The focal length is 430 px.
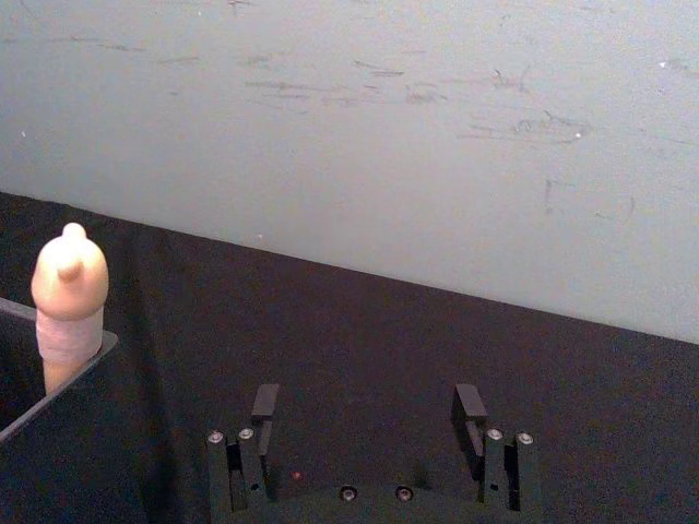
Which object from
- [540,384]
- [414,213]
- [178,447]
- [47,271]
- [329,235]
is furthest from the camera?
[329,235]

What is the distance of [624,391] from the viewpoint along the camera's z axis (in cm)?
29.9

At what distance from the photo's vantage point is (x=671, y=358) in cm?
33.3

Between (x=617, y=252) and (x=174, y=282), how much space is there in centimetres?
37.2

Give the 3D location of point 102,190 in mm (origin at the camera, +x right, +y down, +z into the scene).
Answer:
(-272, -80, 474)

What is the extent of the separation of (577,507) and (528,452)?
0.14m

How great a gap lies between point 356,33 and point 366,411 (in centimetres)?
27.5

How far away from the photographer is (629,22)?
27.8cm

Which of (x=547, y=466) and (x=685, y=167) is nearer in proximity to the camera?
(x=547, y=466)

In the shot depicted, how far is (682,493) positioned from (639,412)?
56mm

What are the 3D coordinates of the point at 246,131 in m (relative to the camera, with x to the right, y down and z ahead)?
(-0.092, -0.119, 0.392)

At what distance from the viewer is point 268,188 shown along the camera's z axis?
413 millimetres

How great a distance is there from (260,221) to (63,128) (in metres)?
0.23

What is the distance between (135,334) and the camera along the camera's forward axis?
1.020 ft

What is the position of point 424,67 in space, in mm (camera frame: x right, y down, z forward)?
(58, -148, 324)

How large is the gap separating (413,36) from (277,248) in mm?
232

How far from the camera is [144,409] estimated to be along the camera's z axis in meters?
0.26

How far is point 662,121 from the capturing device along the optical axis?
298mm

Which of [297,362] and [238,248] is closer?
[297,362]

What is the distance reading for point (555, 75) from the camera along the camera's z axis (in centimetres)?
30.3

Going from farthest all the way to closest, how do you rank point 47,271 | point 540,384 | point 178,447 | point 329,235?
1. point 329,235
2. point 540,384
3. point 178,447
4. point 47,271

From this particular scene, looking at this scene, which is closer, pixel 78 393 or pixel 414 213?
pixel 78 393

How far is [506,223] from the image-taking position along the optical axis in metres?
0.36
